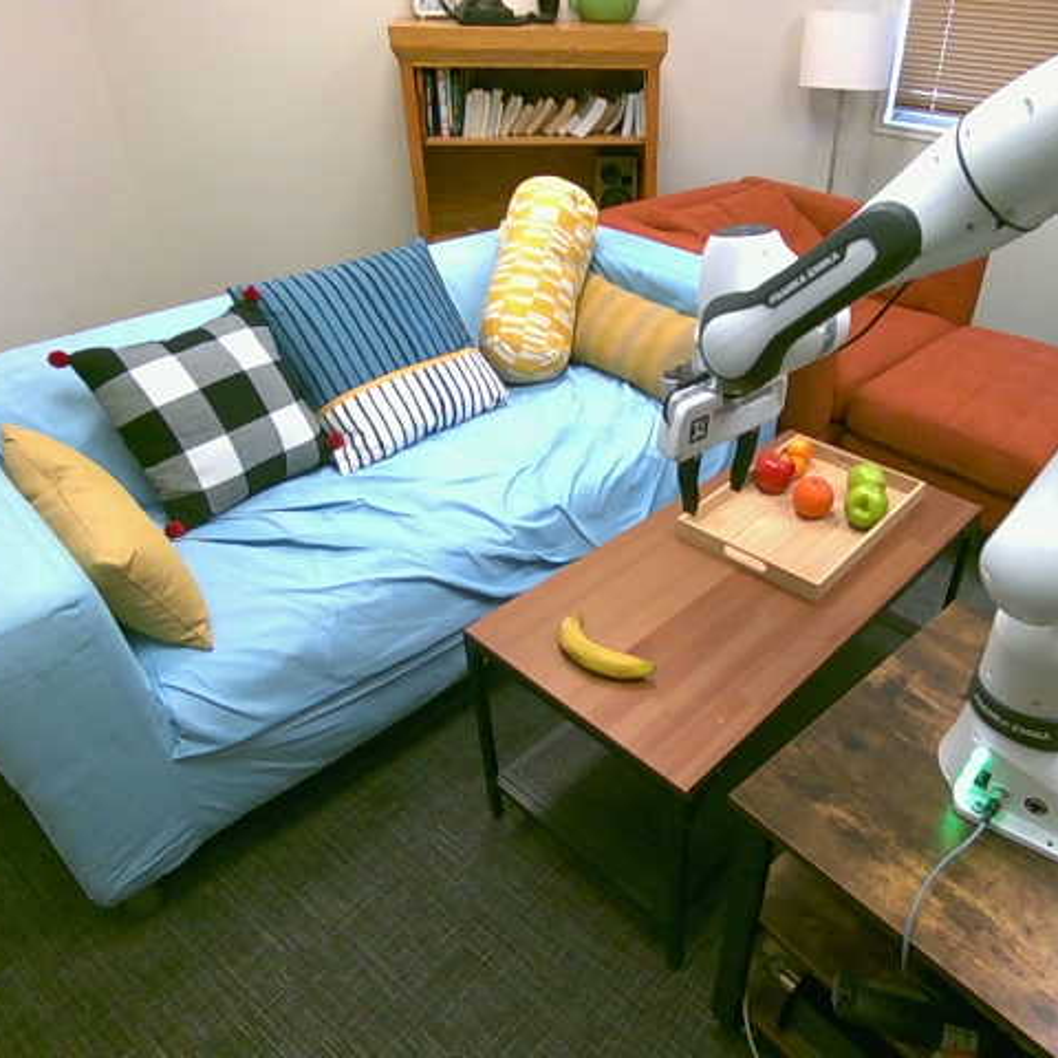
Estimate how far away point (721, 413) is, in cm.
104.6
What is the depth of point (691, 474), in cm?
106.8
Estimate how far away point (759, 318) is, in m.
0.833
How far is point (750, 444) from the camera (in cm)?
112.7
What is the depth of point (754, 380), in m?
0.865
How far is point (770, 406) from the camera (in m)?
1.108
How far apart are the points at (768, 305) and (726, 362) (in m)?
0.072
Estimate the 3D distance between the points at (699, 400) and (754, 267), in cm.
15.9
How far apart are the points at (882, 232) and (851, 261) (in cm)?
3.6
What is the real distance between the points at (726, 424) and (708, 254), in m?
0.207
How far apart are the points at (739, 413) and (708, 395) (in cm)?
7.0
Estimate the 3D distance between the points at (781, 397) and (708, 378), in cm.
14.6
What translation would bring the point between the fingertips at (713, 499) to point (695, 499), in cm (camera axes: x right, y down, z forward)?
-2.6, 0.2, -5.0
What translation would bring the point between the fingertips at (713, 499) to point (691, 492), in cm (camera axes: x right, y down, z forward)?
-3.2, -0.6, -5.6
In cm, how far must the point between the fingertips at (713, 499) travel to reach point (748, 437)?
9.3
